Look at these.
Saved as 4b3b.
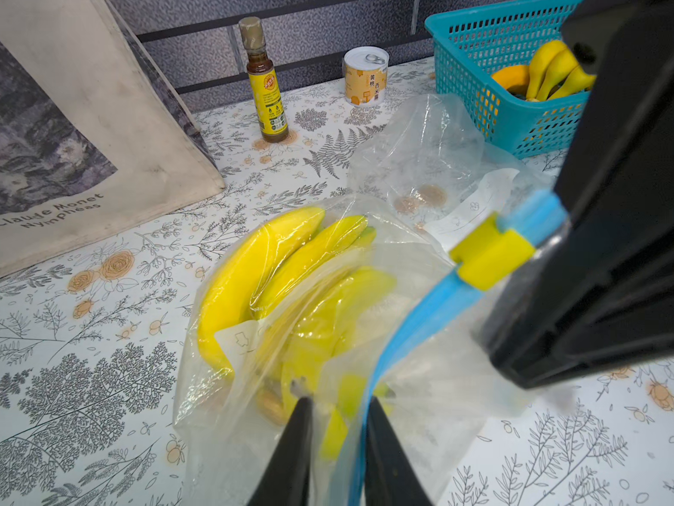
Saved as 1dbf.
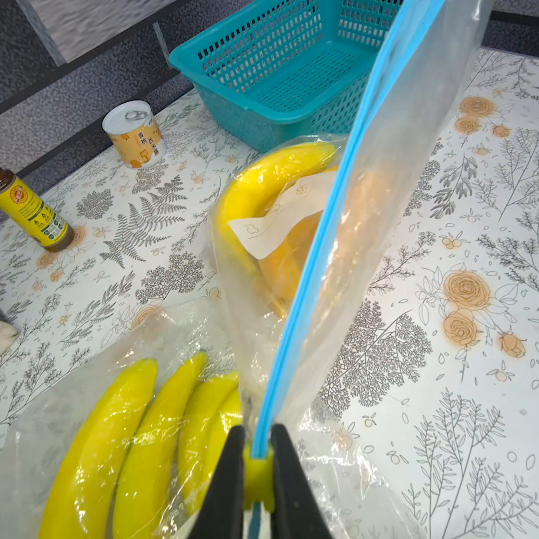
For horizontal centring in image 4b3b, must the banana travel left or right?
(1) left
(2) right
(1) left
